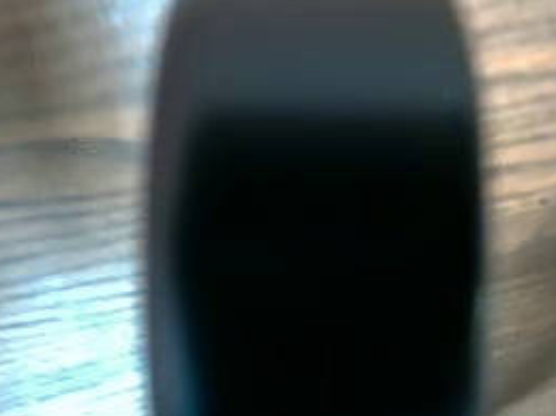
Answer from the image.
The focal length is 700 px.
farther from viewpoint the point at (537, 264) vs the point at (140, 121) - The point at (537, 264)
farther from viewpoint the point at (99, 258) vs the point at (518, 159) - The point at (518, 159)
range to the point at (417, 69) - 209 mm
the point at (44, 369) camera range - 201 mm
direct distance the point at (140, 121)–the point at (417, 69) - 83 mm
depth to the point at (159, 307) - 206 mm
